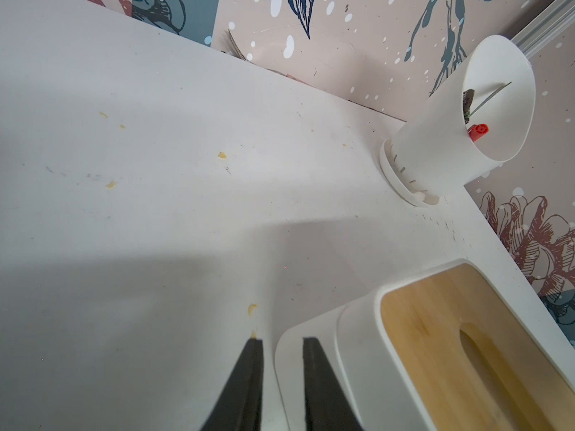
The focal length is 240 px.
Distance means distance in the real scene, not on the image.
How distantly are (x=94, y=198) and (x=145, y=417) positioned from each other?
0.11 m

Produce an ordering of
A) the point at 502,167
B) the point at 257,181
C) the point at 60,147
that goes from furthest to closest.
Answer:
the point at 502,167 → the point at 257,181 → the point at 60,147

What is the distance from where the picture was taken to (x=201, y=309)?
14.5 cm

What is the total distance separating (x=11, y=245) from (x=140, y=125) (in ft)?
0.35

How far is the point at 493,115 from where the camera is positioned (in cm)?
32.4

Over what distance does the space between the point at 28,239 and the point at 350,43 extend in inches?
18.27

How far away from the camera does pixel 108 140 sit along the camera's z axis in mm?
165

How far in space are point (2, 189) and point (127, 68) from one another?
5.29 inches

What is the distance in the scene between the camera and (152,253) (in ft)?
0.48

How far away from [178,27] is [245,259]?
285mm

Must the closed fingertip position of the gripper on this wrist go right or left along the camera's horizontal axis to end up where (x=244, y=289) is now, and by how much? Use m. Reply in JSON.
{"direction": "left", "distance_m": 0.029}

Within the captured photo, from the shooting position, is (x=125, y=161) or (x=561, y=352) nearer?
(x=125, y=161)

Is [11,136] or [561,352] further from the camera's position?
[561,352]

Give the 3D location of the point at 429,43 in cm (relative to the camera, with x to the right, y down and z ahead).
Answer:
(27.9, -31.6, 47.0)

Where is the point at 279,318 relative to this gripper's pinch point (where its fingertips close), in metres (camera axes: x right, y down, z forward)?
(-0.005, 0.018, 0.072)

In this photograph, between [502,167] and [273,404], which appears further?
[502,167]

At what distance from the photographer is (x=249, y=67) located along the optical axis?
30.8 cm

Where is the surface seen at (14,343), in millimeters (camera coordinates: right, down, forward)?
(-115, 51, 101)

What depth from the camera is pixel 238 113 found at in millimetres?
252

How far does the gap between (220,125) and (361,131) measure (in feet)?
0.81

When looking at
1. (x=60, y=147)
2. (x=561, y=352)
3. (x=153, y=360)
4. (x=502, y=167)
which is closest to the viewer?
(x=153, y=360)

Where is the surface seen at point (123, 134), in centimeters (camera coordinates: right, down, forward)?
(-11.9, -5.5, 17.3)

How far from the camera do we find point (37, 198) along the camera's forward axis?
0.13 metres

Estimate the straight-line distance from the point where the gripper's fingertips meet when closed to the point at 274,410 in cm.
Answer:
7.1

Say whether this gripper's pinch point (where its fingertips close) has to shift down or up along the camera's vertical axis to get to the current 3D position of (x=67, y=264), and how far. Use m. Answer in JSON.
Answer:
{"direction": "up", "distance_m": 0.025}

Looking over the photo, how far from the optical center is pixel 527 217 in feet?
1.69

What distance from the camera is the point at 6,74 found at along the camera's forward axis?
0.15m
